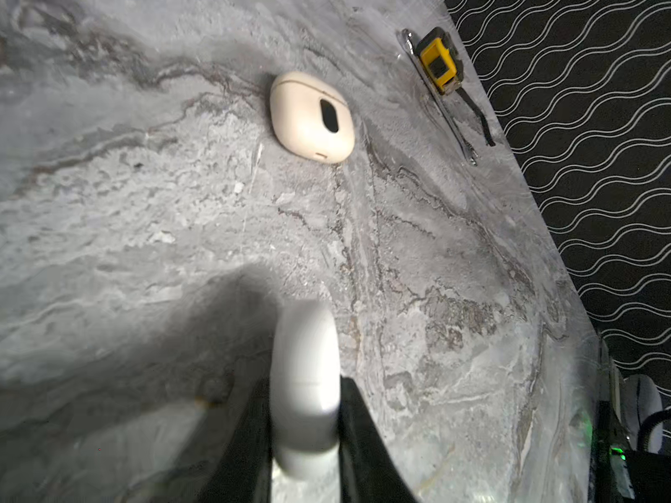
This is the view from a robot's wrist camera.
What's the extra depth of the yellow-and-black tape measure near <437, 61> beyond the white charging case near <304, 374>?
~0.274 metres
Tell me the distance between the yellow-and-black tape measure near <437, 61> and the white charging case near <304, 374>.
~0.395 metres
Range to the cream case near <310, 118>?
~0.145 metres
